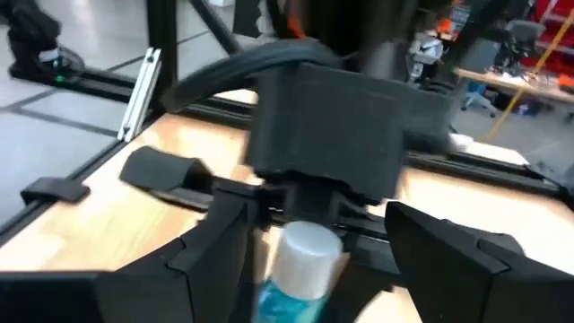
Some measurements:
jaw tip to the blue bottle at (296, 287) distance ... 2.8 centimetres
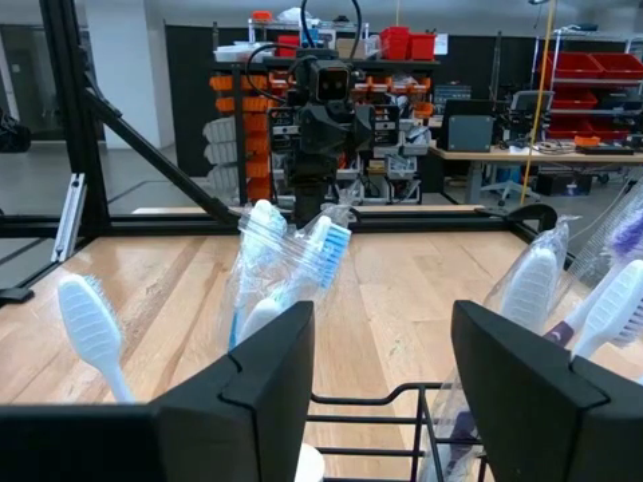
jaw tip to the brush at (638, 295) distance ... 9.5 centimetres
